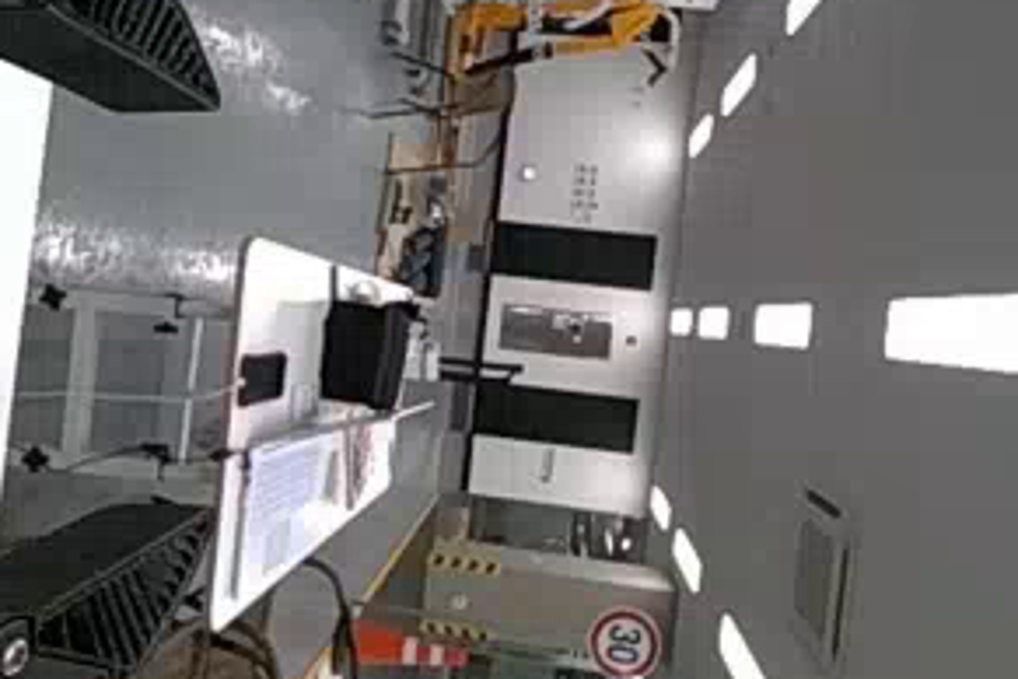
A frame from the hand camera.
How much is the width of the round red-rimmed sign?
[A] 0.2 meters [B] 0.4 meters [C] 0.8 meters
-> B
